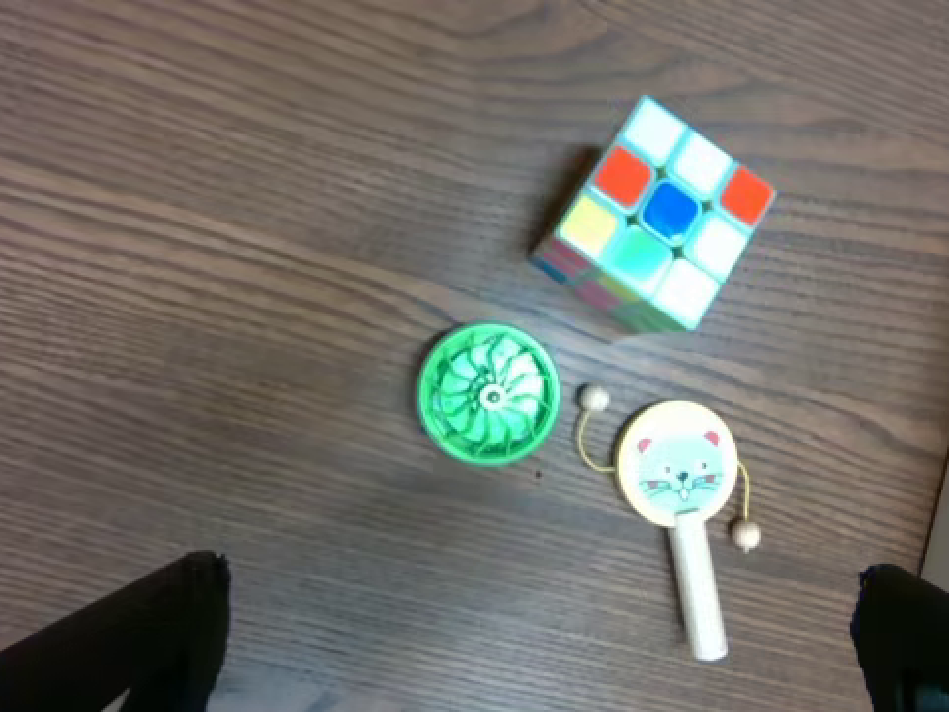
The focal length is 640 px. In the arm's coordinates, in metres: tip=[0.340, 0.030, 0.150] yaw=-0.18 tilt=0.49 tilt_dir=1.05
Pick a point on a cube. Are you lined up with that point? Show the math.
Cube: at (643, 248)
Going straight down, the gripper lands at: (477, 455)
Error right in the image ≈ 0.049 m
Error up in the image ≈ 0.070 m
Image right, in the arm's axes = (cos(yaw), sin(yaw)) = (cos(-0.18), sin(-0.18)) = (0.984, -0.179)
Image up, in the arm's axes = (-sin(yaw), cos(yaw)) = (0.179, 0.984)
Move = error right × image right + error up × image up = 0.049 × (0.984, -0.179) + 0.070 × (0.179, 0.984) = (0.061, 0.060) m
Goal = tip + move = (0.340, 0.030) + (0.061, 0.060) = (0.401, 0.090) m
Length of the move = √(0.061² + 0.060²) = 0.086 m
Lined up (within 0.02 m)? 0.086 ≥ 0.02, so no
